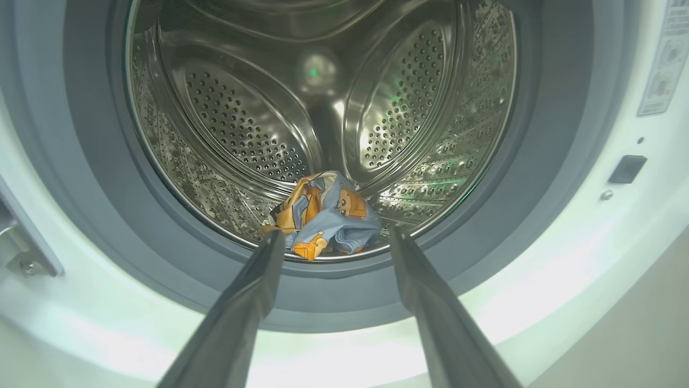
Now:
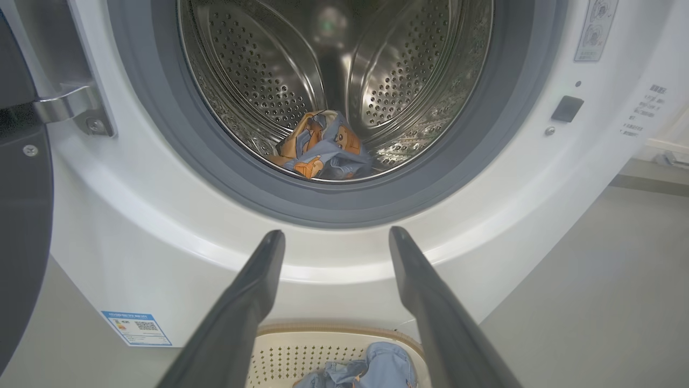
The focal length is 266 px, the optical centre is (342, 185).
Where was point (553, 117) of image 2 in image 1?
[611, 180]
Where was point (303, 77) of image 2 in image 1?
[293, 129]
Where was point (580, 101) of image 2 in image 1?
[643, 159]
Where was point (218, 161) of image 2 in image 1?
[197, 286]
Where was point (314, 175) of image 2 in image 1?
[317, 255]
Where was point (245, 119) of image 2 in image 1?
[235, 178]
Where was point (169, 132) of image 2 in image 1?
[126, 265]
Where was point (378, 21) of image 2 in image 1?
[369, 63]
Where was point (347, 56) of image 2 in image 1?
[339, 102]
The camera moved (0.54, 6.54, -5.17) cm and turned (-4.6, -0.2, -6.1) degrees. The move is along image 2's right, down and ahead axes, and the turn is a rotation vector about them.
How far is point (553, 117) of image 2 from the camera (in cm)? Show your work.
Same point in image 1: (611, 180)
Lens distortion: too large to triangulate
Depth by eye ≈ 24.1 cm
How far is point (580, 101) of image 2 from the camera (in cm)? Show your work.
Same point in image 1: (643, 159)
Lens distortion: too large to triangulate
Depth by eye ≈ 23.3 cm
